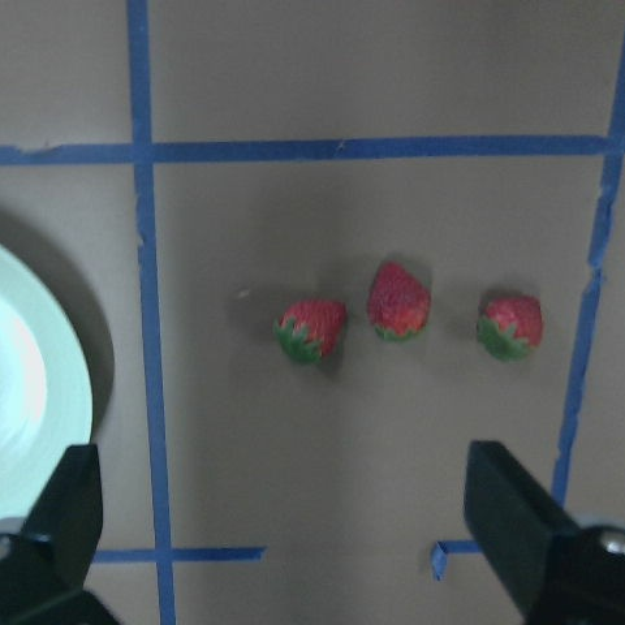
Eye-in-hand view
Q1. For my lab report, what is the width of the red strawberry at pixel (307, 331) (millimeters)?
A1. Roughly 39 mm

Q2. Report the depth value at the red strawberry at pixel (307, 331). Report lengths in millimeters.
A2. Roughly 302 mm

